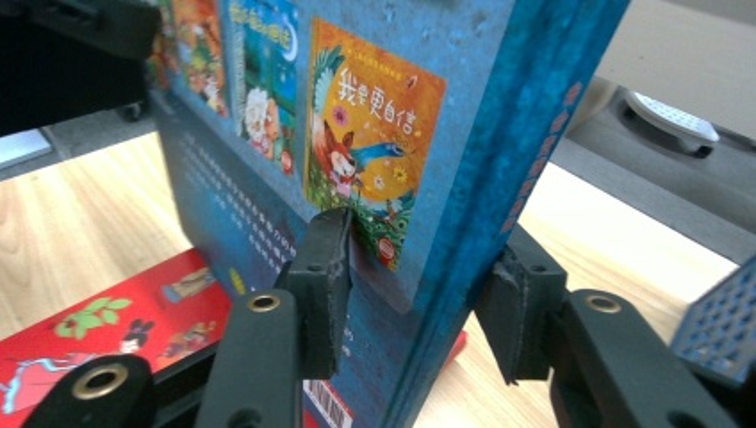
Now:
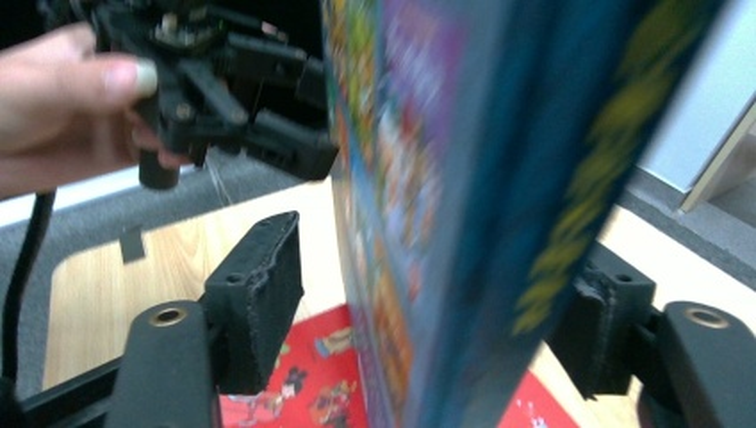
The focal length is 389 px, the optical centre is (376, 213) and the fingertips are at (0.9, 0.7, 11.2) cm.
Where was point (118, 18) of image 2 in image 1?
out of view
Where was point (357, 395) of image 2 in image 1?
[217, 332]
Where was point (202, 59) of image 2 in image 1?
out of view
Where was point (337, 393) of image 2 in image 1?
[192, 336]
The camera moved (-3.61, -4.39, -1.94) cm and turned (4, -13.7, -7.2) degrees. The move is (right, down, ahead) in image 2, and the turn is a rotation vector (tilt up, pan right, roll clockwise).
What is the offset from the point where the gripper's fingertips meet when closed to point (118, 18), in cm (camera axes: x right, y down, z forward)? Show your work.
In image 1: out of view, so can't triangulate
Estimated depth: about 17.3 cm
Right of the camera: about -11.6 cm
Down from the camera: about -8.8 cm
Offset = (right, down, depth) - fingertips = (-11.6, -8.8, 17.3) - (0.9, 0.7, 11.2) = (-12.5, -9.5, 6.1) cm
Is that point where the fingertips would close? no
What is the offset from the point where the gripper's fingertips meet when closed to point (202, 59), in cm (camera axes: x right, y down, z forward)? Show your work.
In image 1: out of view, so can't triangulate
Estimated depth: about 19.6 cm
Right of the camera: about -8.9 cm
Down from the camera: about -7.9 cm
Offset = (right, down, depth) - fingertips = (-8.9, -7.9, 19.6) - (0.9, 0.7, 11.2) = (-9.8, -8.6, 8.4) cm
Is that point where the fingertips would close? no
